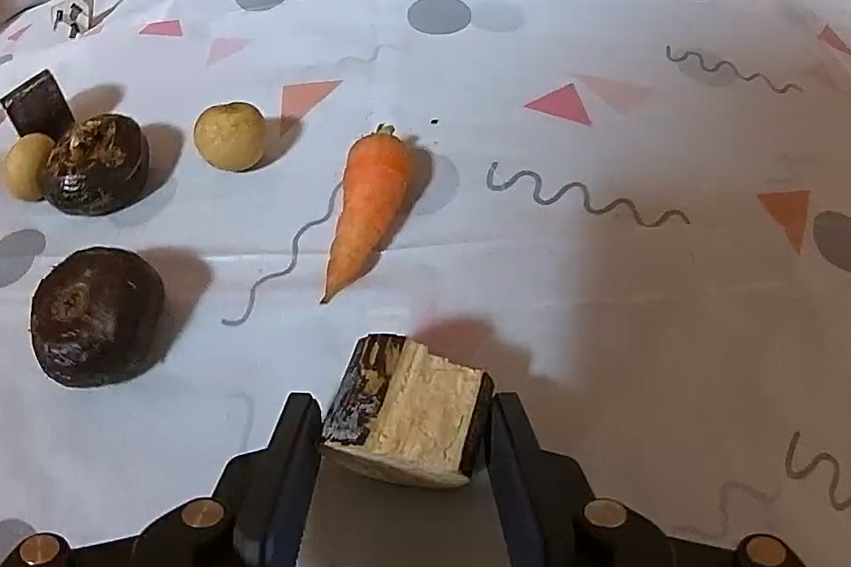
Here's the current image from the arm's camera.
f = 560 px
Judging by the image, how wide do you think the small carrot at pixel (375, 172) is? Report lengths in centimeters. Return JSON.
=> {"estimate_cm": 1.6}
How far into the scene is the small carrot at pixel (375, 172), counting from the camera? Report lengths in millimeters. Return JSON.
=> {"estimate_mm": 170}
